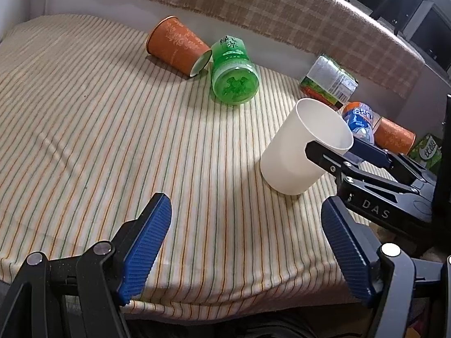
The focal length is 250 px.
To slide the white cup seen at (287, 169) until it touches the orange paper cup seen at (173, 43), which way, right or left, must the white cup seen at (287, 169) be pushed as seen in the image? -> left
If you subtract the horizontal image position of the orange paper cup seen at (173, 43) from that of the white cup seen at (287, 169), measured from the left edge, is the result positive? -> yes
